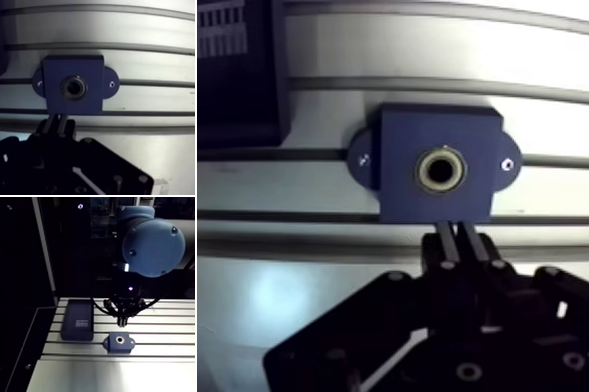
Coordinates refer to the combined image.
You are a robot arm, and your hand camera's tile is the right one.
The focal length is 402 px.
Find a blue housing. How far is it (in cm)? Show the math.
Pixel: (393, 167)
Endpoints: (346, 163), (522, 163)
Apparent size = 522 - 346 = 176 px
Physical size ≈ 11.9 cm
Distance from the camera = focal length · physical size / apparent size = 402 · 11.9 / 176 = 27.2 cm
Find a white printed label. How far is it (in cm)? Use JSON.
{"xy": [211, 18], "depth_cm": 21.8}
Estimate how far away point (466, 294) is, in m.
0.115
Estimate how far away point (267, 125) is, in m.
0.231
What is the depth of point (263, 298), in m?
0.315
